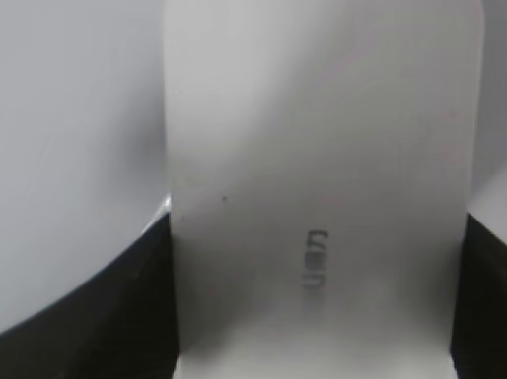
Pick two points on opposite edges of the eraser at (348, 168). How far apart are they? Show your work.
Physical span ~ 6.0 cm
Edge pixels: (169, 168), (471, 168)
Span in the image = 471 - 169 = 302 px
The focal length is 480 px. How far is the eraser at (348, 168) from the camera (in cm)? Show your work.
Depth = focal length * physical span / span in the image = 480 * 6.0 / 302 = 9.5 cm
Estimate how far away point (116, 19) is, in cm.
14.5
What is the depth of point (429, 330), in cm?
10.2
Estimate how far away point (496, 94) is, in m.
0.149
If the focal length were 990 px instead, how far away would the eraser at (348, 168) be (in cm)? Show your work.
Depth = focal length * physical span / span in the image = 990 * 6.0 / 302 = 19.7 cm
